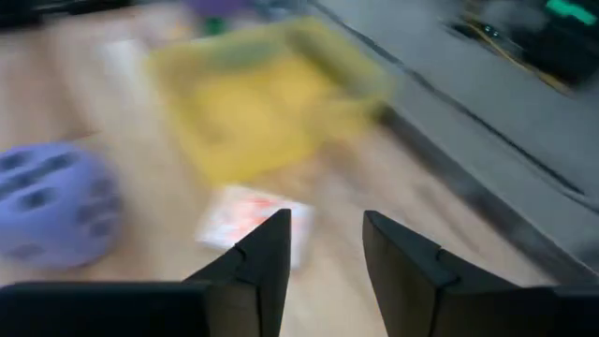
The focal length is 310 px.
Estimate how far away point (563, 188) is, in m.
0.381
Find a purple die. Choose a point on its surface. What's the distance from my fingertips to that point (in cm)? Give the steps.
Where the fingertips would meet: pixel (329, 221), depth ≈ 10.9 cm
Purple die: pixel (59, 192), depth ≈ 22.1 cm
Ahead = object depth - fingertip depth = 22.1 - 10.9 = 11.2 cm
Right of the fingertips ≈ -18.6 cm
Down from the fingertips ≈ -0.1 cm
Straight-line distance = sqrt(ahead^2 + right^2 + down^2) = sqrt(11.2^2 + (-18.6)^2 + (-0.1)^2) = 21.7 cm
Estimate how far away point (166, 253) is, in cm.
28.1
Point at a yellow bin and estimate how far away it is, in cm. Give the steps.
Pixel: (271, 89)
Edge pixels: (172, 126), (362, 54)
Size in the image = sqrt((362 - 172)^2 + (126 - 54)^2) = 203 px
True size ≈ 26.0 cm
Depth = focal length * true size / size in the image = 310 * 26.0 / 203 = 39.7 cm
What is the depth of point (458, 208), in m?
0.347
